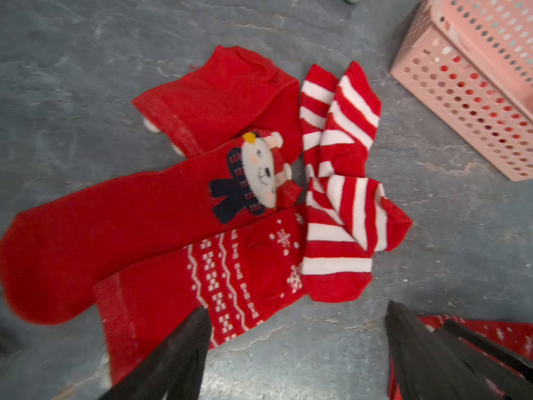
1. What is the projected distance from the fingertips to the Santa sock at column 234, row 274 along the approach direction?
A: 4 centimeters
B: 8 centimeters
B
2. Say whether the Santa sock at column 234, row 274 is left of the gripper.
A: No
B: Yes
B
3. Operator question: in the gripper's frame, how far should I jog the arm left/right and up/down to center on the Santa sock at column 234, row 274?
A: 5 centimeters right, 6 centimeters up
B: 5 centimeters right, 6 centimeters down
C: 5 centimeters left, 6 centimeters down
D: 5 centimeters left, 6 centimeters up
C
